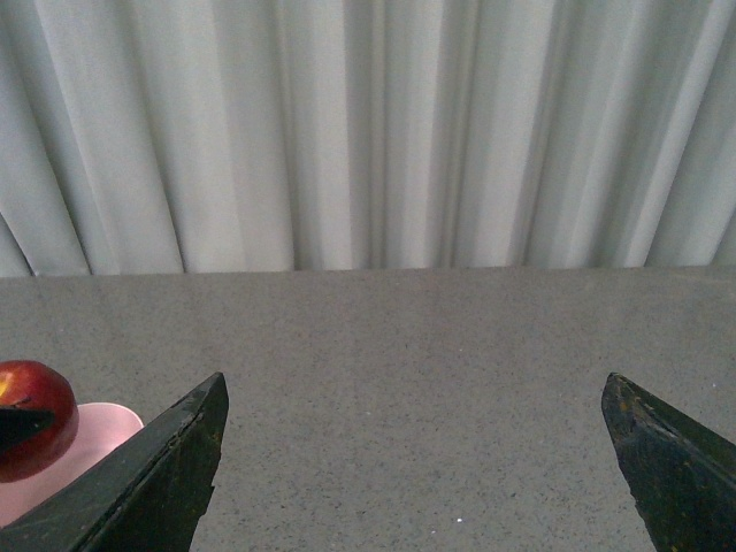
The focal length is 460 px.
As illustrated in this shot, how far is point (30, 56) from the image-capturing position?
565 mm

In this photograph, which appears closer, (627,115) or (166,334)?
(166,334)

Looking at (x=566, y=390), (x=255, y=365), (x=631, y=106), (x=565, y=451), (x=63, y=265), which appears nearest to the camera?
(x=565, y=451)

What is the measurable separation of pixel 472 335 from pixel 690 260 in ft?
1.479

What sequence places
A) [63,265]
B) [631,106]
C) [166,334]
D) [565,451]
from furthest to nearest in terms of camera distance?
[63,265] → [631,106] → [166,334] → [565,451]

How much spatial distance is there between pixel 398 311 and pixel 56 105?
1.725 feet

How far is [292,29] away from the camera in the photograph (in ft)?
1.852

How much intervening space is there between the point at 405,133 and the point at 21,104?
0.498 m

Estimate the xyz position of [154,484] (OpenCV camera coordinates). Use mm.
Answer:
(-34, 32, 72)

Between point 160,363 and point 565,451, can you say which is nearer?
point 565,451

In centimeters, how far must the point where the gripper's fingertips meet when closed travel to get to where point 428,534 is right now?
31.7

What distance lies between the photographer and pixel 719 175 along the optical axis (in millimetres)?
670

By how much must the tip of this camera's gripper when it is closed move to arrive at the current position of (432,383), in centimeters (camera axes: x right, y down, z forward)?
(6.3, 9.0, 40.6)

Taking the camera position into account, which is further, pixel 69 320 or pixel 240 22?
pixel 69 320

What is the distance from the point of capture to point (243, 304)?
64.3 centimetres

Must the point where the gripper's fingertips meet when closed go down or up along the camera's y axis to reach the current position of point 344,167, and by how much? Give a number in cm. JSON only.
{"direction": "up", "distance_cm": 18.3}

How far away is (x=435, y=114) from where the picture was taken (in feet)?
2.025

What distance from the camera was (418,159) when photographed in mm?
657

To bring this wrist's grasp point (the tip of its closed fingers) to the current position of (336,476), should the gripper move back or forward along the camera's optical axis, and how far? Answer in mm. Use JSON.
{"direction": "forward", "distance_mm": 304}

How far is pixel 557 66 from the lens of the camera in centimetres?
61.8

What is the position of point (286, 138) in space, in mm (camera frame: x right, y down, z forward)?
(-114, -201, 642)

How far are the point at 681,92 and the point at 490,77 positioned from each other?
10.08 inches

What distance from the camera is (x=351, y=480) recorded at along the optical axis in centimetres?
40.1

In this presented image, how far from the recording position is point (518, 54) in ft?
1.922

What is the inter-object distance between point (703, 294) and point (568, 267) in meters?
0.190

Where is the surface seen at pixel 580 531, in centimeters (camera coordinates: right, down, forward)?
(16.8, 19.9, 36.1)

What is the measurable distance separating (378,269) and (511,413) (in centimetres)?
33.3
